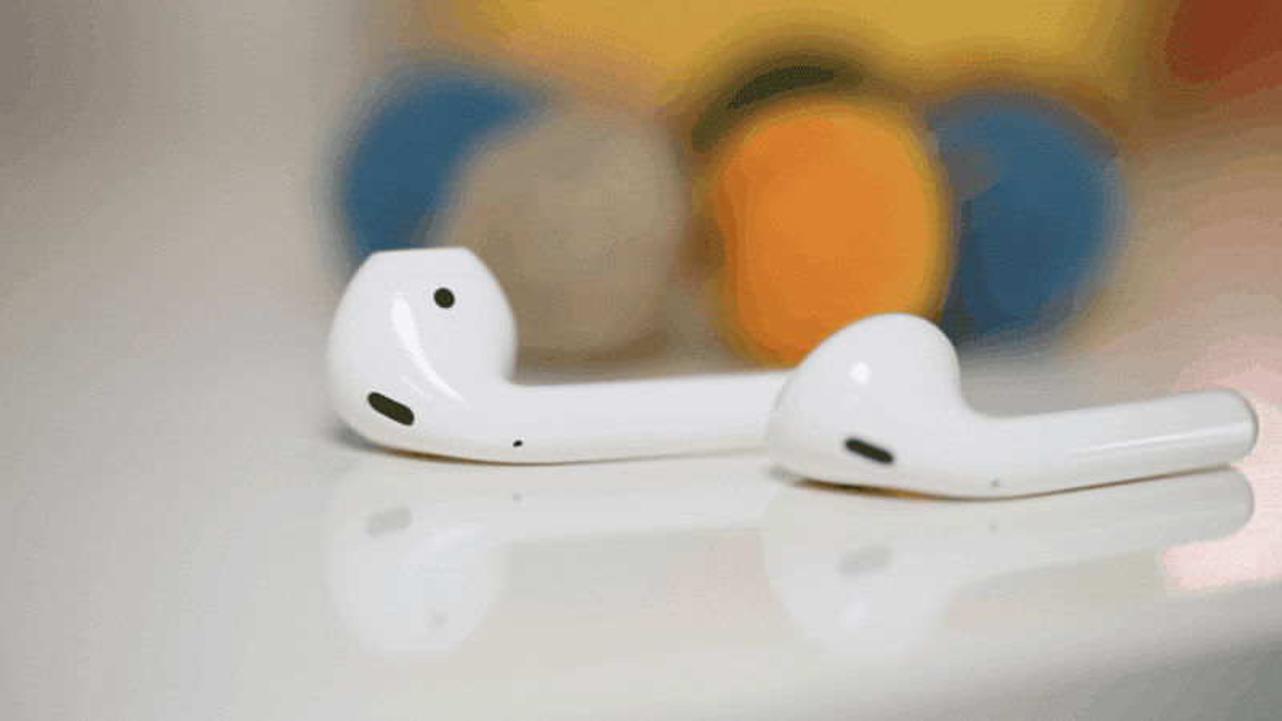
Between the white earbud located at (963, 449) and point (798, 151), the object deeper in the scene is point (798, 151).
Between point (912, 56) and the earbud stem located at (1120, 441), the object deeper in the scene is point (912, 56).
Between point (1003, 4) and point (1005, 601), the object deeper in the scene is point (1003, 4).
Going straight from the white earbud located at (963, 449) to the earbud stem located at (1120, 441) covers 14 millimetres.
